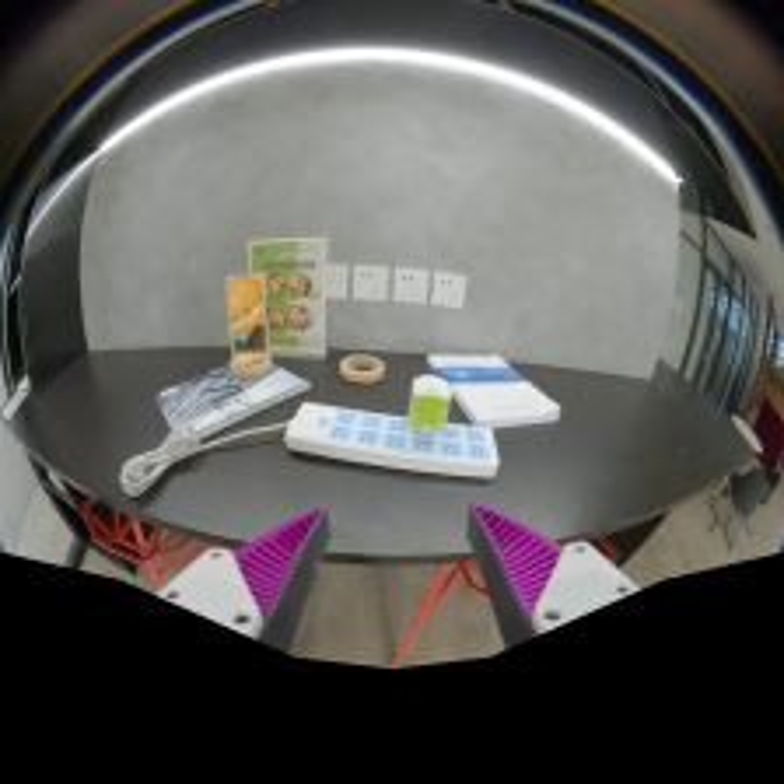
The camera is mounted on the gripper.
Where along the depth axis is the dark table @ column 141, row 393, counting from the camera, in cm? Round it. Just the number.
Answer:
55
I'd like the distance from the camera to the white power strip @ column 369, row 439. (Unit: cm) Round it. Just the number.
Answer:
45
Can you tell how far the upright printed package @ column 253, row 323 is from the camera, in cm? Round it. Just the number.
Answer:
61
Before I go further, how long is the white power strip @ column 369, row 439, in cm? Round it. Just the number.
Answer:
32
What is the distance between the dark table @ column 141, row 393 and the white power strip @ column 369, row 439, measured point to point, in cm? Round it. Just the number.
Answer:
58
